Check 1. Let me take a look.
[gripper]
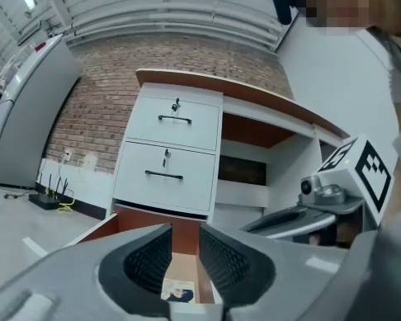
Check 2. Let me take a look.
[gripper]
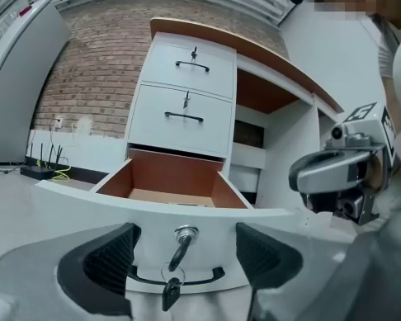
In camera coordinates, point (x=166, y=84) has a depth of 349 millimeters.
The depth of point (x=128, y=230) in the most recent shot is 67 millimeters.
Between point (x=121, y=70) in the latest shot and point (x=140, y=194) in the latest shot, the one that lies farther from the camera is point (x=121, y=70) in the latest shot.
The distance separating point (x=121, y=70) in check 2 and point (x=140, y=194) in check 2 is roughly 1090 millimeters.
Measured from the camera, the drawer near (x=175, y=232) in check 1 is 350 millimeters away.
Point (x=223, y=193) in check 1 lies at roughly 787 millimeters from the camera.
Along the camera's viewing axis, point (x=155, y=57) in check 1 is 1187 millimeters out.
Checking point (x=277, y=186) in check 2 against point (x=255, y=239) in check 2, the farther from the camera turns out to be point (x=277, y=186) in check 2.
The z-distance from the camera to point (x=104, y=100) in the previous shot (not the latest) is 974 millimeters.
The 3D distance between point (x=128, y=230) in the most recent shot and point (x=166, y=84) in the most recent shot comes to 406 millimeters.
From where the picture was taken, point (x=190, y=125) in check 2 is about 363 millimeters away.
